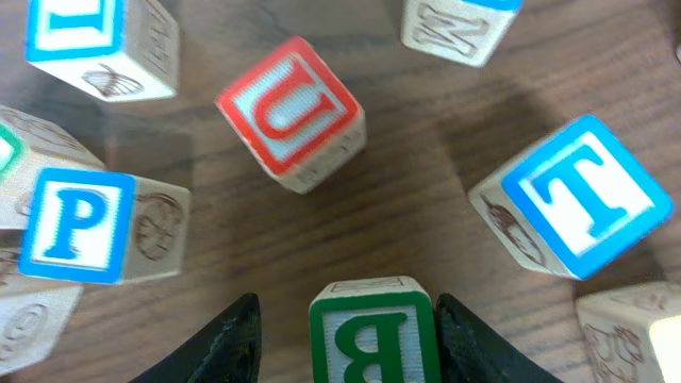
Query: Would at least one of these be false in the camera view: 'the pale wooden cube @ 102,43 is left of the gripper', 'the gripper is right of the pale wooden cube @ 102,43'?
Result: No
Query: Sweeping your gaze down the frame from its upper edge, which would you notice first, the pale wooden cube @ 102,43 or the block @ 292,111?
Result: The pale wooden cube
